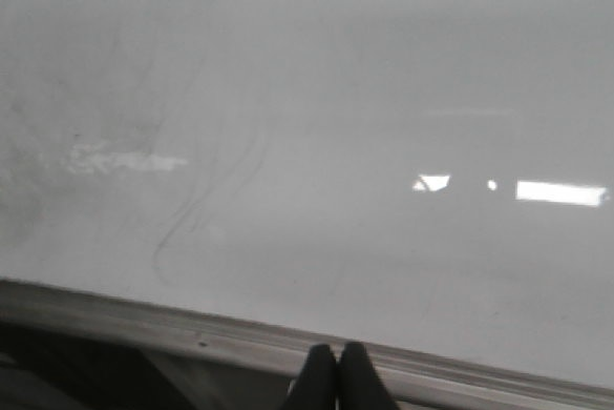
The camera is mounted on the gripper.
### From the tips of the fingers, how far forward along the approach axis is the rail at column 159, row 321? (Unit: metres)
approximately 0.098 meters

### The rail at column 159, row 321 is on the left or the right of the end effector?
left

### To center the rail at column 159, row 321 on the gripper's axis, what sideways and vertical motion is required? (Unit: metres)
0.077 meters left, 0.039 meters down

